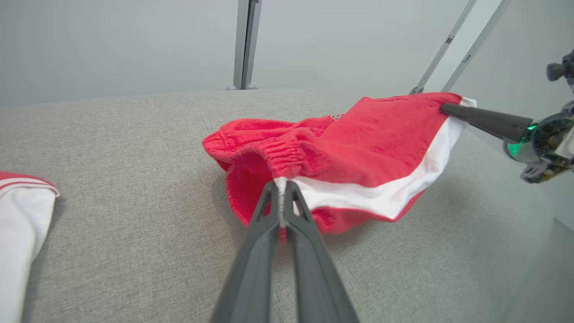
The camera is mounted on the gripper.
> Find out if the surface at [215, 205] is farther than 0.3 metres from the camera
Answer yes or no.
No
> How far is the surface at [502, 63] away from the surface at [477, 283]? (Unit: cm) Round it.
110 centimetres
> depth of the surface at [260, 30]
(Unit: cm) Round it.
63 centimetres
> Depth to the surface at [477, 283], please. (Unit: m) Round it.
0.23 metres
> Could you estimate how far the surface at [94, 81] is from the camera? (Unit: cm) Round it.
50 centimetres
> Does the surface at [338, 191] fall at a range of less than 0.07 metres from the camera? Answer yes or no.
No
